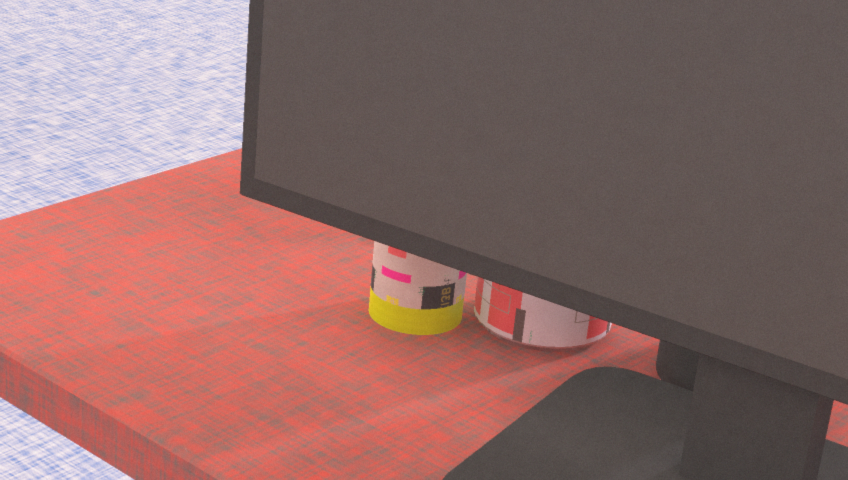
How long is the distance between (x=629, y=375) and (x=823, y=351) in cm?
16.5

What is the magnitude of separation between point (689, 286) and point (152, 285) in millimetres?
323

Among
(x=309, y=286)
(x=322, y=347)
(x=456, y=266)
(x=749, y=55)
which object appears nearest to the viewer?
(x=749, y=55)

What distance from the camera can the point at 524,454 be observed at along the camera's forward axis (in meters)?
0.77

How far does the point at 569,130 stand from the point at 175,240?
319 millimetres

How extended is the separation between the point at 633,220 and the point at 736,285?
0.05 m

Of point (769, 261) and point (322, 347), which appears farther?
point (322, 347)

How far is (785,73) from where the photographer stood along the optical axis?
2.211ft

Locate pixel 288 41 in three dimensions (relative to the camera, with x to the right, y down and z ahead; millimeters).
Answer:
(-64, -93, 802)

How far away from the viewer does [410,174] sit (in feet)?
2.58

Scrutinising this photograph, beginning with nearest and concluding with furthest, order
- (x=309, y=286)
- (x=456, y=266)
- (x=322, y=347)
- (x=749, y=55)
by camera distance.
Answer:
(x=749, y=55)
(x=456, y=266)
(x=322, y=347)
(x=309, y=286)

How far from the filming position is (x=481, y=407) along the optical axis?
2.724ft

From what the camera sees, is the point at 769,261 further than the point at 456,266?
No

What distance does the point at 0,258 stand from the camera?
93.3 centimetres

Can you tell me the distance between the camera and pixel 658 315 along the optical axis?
0.74 meters

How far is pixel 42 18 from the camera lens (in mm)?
3964

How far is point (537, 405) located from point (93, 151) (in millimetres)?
2531

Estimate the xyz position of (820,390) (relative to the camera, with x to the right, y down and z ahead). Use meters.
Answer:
(0.164, 0.062, 0.708)

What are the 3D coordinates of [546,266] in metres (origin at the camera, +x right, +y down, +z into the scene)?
(0.055, 0.012, 0.762)

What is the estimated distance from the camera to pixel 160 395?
813 millimetres

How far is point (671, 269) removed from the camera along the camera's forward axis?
728mm

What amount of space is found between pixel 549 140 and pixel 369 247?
0.27 meters
